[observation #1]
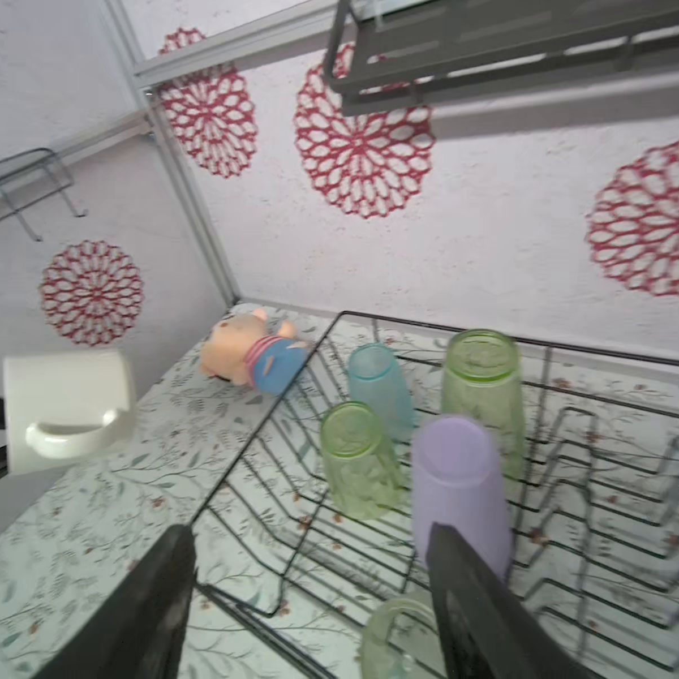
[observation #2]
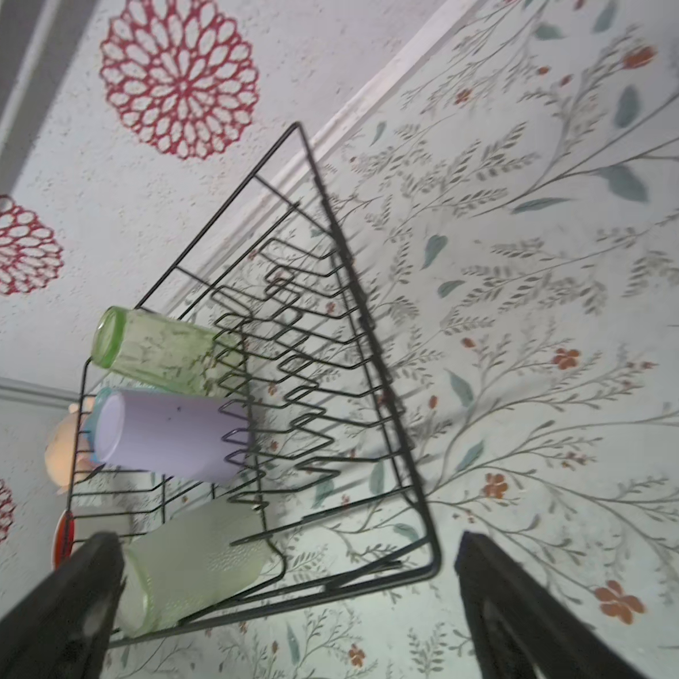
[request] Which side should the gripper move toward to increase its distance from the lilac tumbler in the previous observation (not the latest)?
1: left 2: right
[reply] 1: left
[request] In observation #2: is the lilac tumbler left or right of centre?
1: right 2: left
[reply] 2: left
